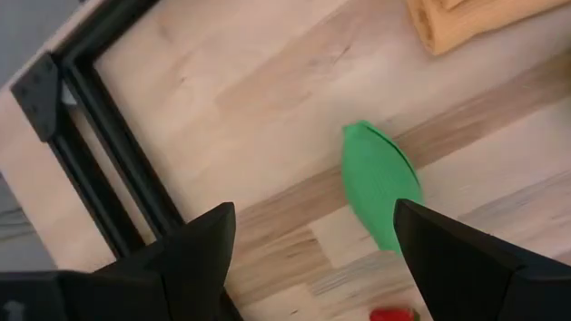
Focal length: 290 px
Distance of point [431, 63] from the lens? 7.9 inches
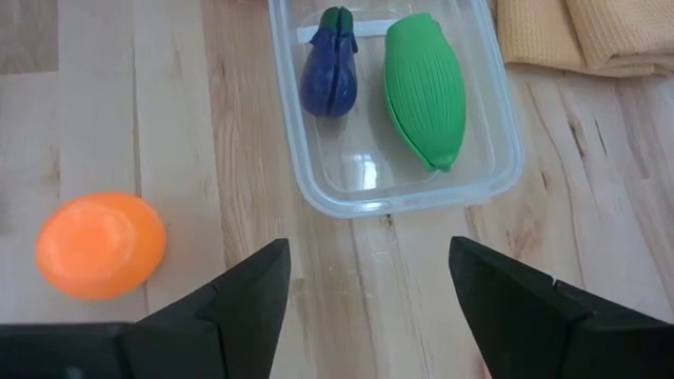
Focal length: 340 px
Distance of point [64, 191] from the lens? 7.6 inches
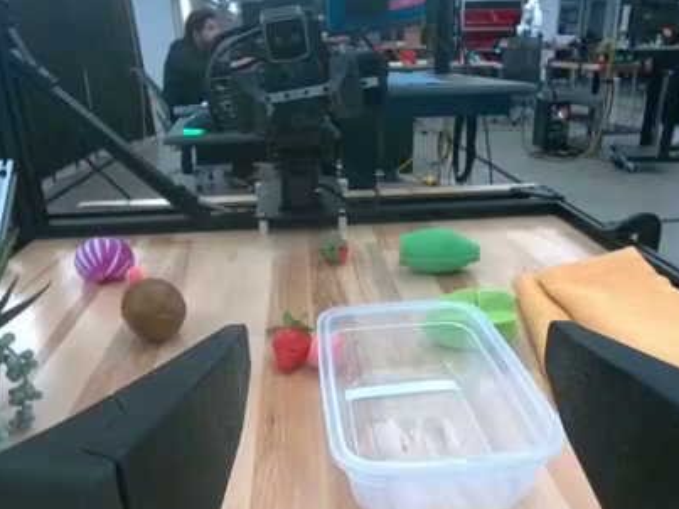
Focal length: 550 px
Distance of point [66, 64] from the lens? 150.4 inches
